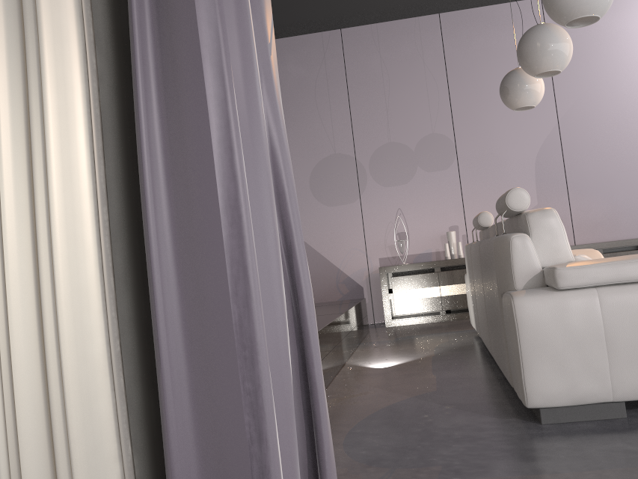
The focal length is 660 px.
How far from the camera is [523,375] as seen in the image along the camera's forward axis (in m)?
2.26

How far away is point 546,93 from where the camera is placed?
6336 millimetres

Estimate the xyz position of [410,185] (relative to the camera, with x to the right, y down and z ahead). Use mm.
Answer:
(913, -538, 6532)

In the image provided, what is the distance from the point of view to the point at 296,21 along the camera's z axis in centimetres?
635

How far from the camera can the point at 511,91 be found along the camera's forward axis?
4.47 metres

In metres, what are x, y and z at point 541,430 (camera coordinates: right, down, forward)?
(0.74, 0.64, 2.20)

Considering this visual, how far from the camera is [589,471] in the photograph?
1770mm

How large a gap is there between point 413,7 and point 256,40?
529 cm

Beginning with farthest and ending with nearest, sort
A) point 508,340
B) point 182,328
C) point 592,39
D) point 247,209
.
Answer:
1. point 592,39
2. point 508,340
3. point 247,209
4. point 182,328

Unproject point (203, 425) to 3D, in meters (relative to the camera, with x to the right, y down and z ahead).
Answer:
(-0.15, 0.24, 0.87)

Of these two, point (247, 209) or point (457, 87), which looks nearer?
point (247, 209)

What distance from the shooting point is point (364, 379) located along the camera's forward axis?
357 centimetres

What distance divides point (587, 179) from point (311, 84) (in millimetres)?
2876

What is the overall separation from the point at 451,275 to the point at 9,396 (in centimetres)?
555

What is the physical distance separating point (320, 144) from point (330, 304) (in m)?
1.92

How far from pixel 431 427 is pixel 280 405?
5.04 feet

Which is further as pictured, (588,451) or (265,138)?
(588,451)

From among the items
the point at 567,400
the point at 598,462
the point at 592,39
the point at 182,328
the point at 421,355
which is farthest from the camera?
the point at 592,39

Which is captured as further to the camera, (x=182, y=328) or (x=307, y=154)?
(x=307, y=154)

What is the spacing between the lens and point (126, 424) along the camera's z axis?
92 cm

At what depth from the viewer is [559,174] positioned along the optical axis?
6.30 metres

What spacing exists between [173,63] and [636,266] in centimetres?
186

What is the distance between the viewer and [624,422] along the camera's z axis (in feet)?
7.16
